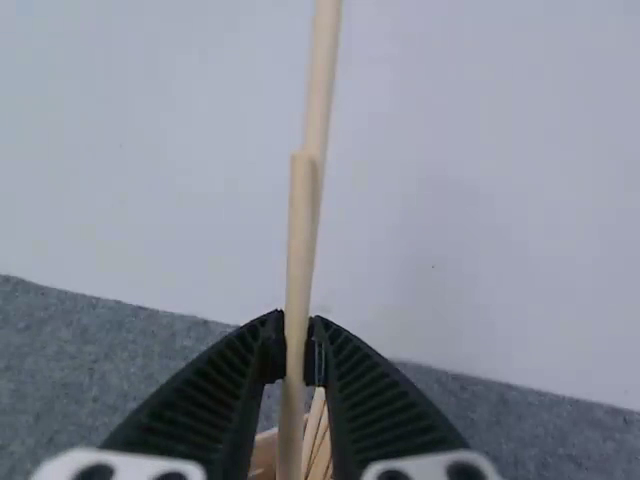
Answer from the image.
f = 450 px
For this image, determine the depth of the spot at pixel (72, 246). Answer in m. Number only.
0.427
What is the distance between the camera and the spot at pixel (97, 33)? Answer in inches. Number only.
11.5
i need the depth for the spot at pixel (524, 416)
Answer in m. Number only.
0.425
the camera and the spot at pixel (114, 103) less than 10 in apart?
No
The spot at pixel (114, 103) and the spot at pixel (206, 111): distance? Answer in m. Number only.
0.068
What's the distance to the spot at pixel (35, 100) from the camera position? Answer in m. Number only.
0.329
